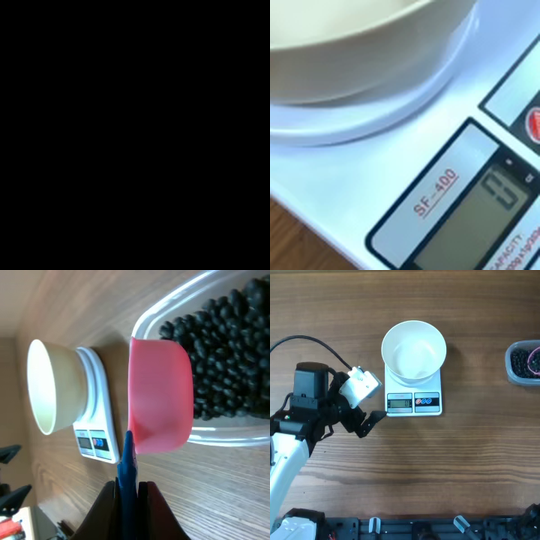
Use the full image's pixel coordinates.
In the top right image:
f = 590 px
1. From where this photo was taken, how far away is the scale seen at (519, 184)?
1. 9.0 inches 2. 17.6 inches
1
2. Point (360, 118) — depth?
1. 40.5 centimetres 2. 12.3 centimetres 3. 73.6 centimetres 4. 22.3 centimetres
4
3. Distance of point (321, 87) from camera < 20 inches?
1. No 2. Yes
2
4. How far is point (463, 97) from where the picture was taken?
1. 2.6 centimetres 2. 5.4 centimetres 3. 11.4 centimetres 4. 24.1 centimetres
4
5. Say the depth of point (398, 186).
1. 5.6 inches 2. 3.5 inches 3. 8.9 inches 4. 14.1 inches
3
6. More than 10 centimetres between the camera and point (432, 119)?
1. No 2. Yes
2
